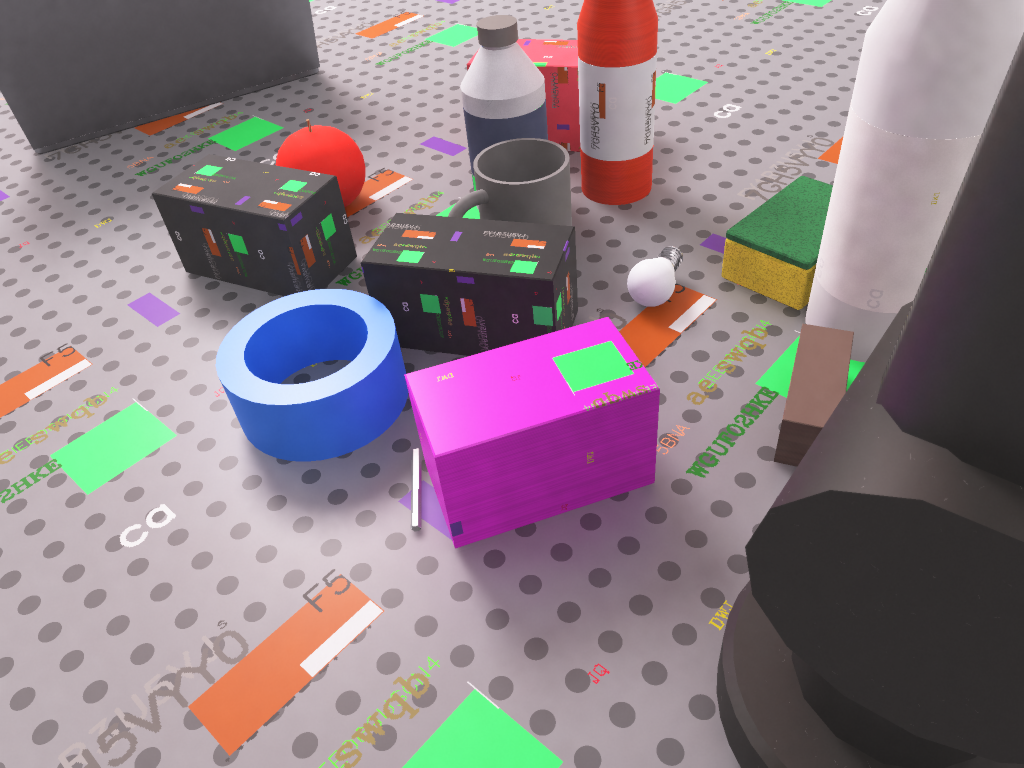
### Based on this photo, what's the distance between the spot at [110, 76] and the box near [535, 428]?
27.1 inches

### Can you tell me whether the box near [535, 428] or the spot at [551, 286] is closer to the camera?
The box near [535, 428]

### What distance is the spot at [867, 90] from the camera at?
16.1 inches

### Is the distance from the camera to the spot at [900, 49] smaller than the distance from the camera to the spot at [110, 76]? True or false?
True

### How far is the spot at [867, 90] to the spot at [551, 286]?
7.7 inches

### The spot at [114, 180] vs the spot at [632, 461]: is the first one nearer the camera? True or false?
False

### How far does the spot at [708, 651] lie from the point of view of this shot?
14.5 inches

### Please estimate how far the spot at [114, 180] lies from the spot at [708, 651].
27.9 inches

